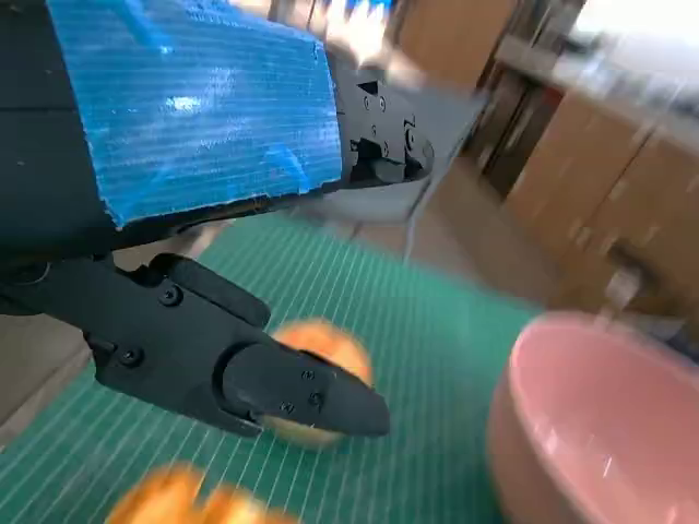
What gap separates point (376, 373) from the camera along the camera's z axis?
332 mm

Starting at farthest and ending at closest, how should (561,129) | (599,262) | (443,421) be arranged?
(561,129)
(599,262)
(443,421)

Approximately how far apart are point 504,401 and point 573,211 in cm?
230.2

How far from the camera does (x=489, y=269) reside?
2098 millimetres

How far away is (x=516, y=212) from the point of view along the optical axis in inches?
103.58

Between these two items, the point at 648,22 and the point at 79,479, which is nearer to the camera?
the point at 79,479

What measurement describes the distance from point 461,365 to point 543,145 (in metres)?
2.492

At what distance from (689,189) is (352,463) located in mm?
2045

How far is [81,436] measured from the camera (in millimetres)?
225

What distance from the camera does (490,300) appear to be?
0.481 meters

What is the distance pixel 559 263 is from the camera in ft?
7.402

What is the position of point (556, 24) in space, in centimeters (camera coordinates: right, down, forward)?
(136.1, -157.0, 277.0)

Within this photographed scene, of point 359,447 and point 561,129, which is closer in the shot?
point 359,447

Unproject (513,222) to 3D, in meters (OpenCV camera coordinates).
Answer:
(1.029, -0.265, 2.654)

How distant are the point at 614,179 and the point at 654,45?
2.993 feet

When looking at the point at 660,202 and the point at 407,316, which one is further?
the point at 660,202

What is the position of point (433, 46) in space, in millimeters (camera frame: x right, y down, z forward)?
(621, -1598, 3113)

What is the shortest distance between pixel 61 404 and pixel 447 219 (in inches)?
91.03

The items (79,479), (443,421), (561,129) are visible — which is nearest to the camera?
(79,479)

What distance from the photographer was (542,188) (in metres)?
2.458

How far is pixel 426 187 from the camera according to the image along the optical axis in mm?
1180

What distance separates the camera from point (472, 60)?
120.81 inches

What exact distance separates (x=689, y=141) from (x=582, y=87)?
72.4 cm
